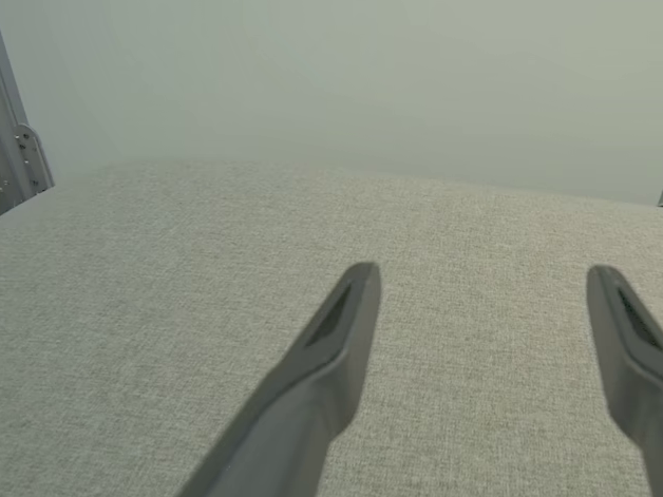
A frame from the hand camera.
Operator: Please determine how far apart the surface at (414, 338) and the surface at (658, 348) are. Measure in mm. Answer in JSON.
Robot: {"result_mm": 196}
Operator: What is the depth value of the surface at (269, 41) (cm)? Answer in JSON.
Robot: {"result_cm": 72.1}
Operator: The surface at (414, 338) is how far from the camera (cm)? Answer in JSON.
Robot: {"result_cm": 26.7}
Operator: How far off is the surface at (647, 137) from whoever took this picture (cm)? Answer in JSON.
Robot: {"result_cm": 62.4}
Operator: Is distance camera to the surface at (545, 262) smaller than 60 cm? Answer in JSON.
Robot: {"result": true}
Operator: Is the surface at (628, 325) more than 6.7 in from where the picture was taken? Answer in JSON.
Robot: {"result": false}
